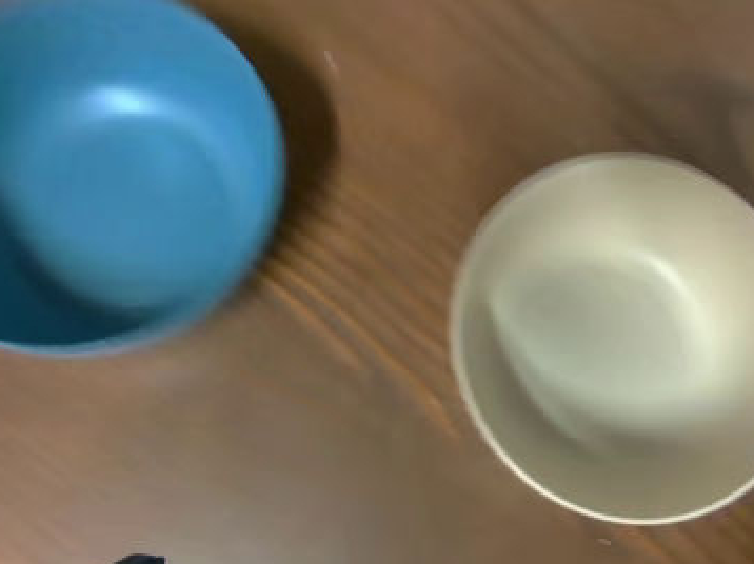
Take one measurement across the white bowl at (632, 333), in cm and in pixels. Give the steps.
True size: about 16.7 cm
Opposite edges: (631, 154), (631, 522)
Size in the image = 522 - 154 = 368 px
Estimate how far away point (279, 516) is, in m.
0.332
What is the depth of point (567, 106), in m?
0.389
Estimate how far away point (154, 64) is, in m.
0.335
